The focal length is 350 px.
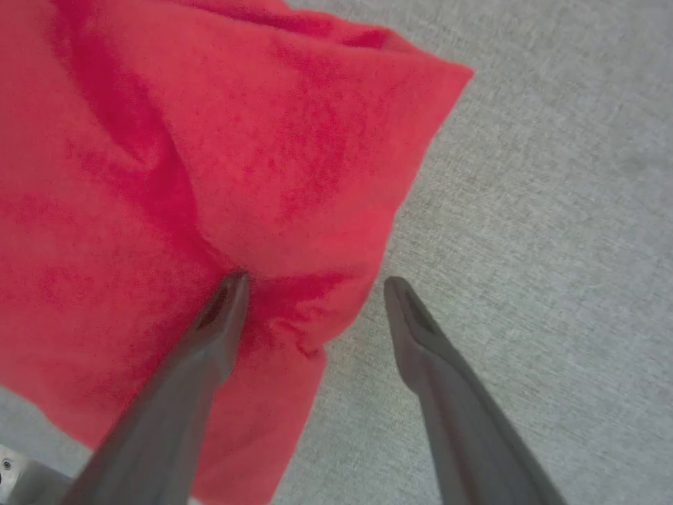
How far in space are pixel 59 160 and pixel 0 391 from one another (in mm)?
104

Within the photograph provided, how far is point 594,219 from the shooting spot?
0.120 m

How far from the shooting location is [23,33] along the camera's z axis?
88 millimetres

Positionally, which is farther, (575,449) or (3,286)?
(575,449)

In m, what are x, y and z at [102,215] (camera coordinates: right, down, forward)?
(-0.071, -0.011, 0.099)

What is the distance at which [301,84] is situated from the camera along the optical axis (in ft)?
0.314

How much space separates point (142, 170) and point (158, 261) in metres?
0.028

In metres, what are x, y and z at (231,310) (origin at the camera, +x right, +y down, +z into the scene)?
(-0.027, 0.015, 0.089)

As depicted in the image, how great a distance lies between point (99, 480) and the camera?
4.9 centimetres

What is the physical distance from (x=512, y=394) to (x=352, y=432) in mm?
58

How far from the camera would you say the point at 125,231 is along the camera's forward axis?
0.330 feet

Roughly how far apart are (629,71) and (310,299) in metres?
0.125

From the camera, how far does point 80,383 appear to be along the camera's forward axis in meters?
0.107

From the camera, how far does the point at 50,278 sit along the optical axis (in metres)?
0.101

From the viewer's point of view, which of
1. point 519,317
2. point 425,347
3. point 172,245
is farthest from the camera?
point 519,317

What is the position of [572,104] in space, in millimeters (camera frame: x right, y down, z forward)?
(74, -47, 114)

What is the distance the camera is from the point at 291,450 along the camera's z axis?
4.75 inches

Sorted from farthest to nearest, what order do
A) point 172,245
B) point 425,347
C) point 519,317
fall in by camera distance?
1. point 519,317
2. point 172,245
3. point 425,347

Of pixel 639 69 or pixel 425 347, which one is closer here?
pixel 425 347

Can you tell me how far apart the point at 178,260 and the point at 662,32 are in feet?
0.561

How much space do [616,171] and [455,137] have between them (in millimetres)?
55

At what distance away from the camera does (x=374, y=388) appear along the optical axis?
125mm

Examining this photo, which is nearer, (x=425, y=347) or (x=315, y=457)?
(x=425, y=347)
